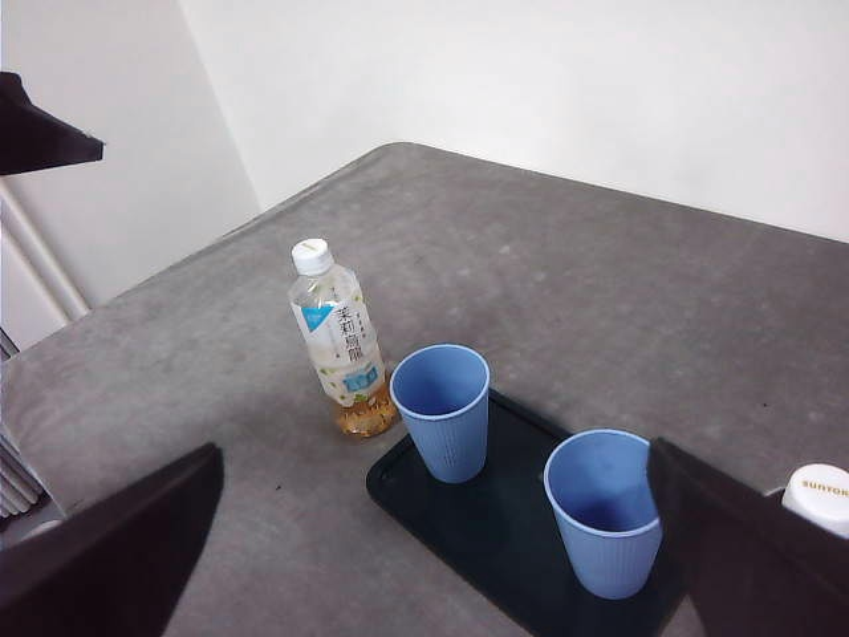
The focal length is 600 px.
- Along the approach axis, how far is the blue cup located at (441, 384) ahead of the jaws? In centimetres, please. No need to be exact. Return JSON.
- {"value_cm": 37}
- Gripper needs to go left or right to reach the tray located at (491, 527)? Return JSON.
- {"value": "right"}
- Tell me which way, left or right, the TCP should go for the bottle located at (325, 297). Return JSON.
- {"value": "left"}
- Report the tray's offset above or below the gripper's aim line in the end effector's frame. In centimetres, please. No need to be exact. Return JSON. Count down as positive.
- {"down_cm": 27}
- Along the approach vector, what's the offset from the TCP to the tray? In centimetres, please. No need to be exact. Return JSON.
- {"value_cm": 30}
- Give the along-axis distance from the fingertip plane to the bottle located at (325, 297). In centimetres, please. No need to be exact. Return JSON.
- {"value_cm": 36}
